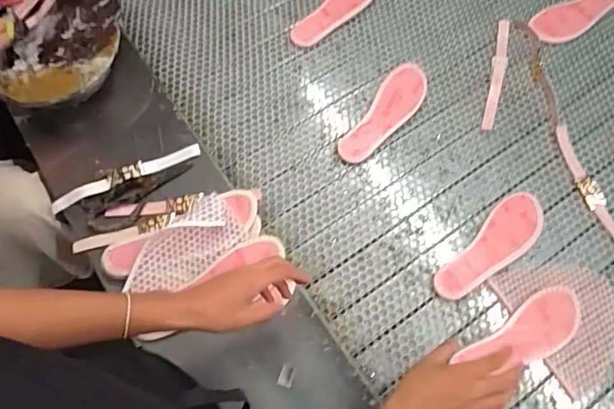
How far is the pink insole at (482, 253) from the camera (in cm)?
74.0
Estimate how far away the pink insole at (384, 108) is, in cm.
83.5
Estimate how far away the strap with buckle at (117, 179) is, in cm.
76.1
